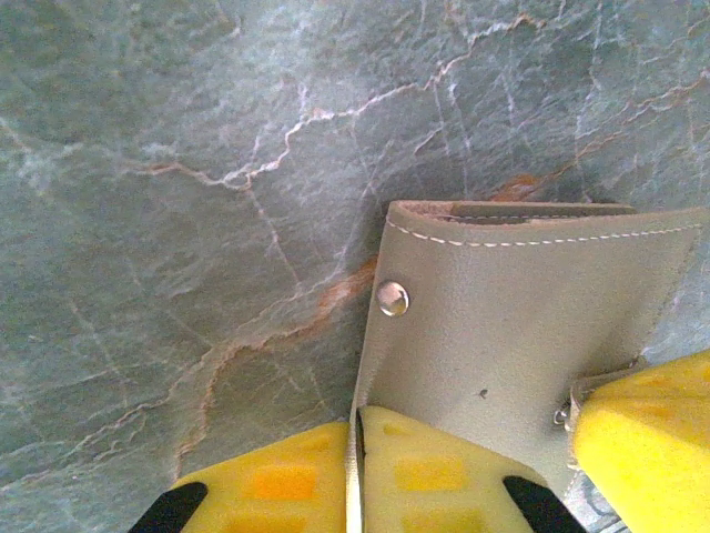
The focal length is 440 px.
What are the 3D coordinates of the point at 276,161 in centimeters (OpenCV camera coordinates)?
(-1.1, -1.7, 6.8)

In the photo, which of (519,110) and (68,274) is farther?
(519,110)

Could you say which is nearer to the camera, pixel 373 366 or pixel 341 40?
pixel 341 40

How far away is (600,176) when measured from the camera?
0.101 m

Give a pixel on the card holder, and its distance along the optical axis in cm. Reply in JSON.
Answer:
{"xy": [521, 321], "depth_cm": 8.6}

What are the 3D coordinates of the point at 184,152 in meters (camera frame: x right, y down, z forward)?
(-0.024, -0.016, 0.062)

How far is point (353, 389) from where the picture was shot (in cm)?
9.8

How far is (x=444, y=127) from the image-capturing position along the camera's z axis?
7.8 centimetres

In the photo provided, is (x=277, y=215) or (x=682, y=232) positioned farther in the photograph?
(x=682, y=232)

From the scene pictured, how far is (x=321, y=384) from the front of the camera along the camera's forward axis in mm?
94

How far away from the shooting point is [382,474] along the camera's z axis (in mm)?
65

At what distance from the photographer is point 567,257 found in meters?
0.083

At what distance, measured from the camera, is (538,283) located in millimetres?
83

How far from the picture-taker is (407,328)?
0.081m

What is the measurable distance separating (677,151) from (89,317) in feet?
0.440

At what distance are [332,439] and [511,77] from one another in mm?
73

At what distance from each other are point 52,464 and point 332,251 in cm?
6.2

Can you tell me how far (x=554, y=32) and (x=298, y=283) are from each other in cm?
6.5
